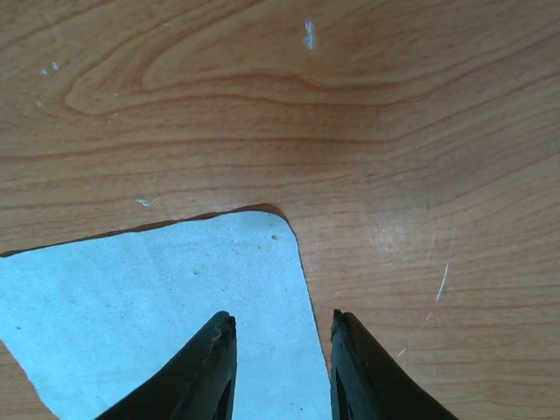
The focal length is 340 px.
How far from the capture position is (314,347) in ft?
0.460

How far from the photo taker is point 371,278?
0.124 meters

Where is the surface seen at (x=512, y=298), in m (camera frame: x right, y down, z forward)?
(0.084, 0.033, 0.123)

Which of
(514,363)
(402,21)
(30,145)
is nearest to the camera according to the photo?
(402,21)

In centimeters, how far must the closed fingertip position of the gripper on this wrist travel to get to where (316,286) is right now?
3.4

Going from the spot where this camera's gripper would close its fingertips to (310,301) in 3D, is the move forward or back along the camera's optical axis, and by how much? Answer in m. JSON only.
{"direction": "forward", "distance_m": 0.035}

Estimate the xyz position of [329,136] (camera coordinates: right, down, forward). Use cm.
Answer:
(1.5, -2.2, 10.4)

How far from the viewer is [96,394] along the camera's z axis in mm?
164

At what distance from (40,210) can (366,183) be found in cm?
11.5

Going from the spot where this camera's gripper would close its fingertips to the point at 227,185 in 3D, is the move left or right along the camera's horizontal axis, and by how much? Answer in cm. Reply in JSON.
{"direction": "left", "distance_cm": 1.9}

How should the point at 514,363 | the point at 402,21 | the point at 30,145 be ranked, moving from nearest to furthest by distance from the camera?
the point at 402,21 → the point at 30,145 → the point at 514,363

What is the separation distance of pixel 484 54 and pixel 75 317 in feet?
0.571

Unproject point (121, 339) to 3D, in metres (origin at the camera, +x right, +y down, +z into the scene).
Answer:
(-0.069, 0.057, 0.147)

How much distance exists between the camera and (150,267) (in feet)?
0.423

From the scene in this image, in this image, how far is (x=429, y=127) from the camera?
3.94 inches

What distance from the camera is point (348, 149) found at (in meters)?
0.105

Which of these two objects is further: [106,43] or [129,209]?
[129,209]

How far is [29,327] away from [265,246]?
0.376 ft

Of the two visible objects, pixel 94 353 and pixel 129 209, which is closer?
pixel 129 209

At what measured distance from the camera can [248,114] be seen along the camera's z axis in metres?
0.102

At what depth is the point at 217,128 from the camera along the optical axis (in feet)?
0.344

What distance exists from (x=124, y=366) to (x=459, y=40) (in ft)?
0.582

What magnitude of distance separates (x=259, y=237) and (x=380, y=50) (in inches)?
2.72

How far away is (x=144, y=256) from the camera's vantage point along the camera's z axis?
0.127m

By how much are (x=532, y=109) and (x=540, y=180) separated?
2.3cm

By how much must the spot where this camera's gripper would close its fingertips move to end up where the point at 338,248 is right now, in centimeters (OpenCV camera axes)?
(1.9, -1.9, 2.4)

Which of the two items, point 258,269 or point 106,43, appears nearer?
point 106,43
